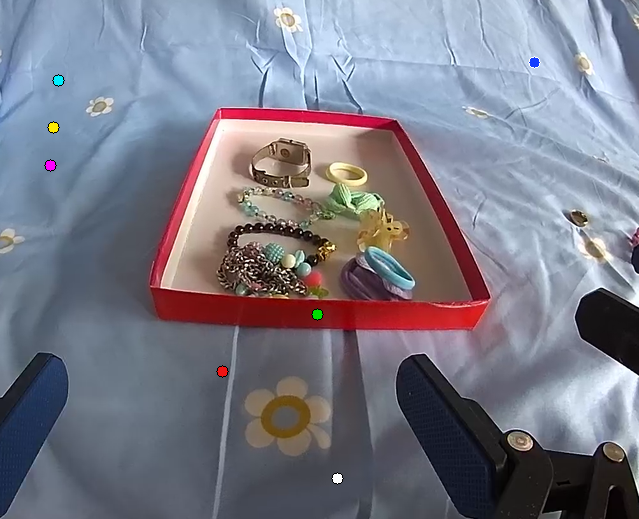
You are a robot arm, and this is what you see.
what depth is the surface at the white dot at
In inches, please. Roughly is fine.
7 inches.
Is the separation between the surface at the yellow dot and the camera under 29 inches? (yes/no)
Yes.
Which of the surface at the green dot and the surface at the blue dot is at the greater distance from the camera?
The surface at the blue dot.
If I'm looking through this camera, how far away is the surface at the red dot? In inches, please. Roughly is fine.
8 inches.
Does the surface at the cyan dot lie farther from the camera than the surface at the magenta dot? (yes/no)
Yes.
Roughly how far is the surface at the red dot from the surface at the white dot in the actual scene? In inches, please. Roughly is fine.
4 inches.
